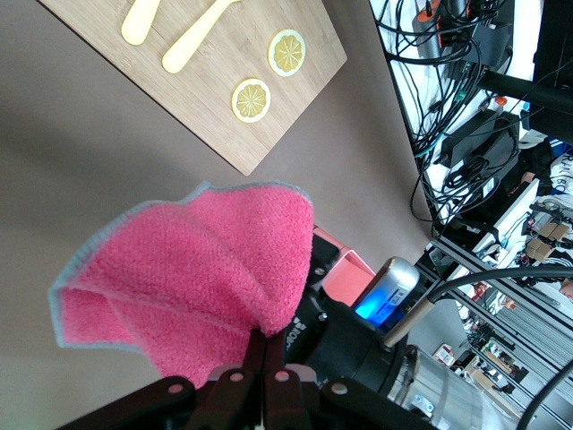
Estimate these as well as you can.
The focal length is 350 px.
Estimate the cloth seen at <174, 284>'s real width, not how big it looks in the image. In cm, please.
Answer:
10 cm
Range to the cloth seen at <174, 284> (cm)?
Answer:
16 cm
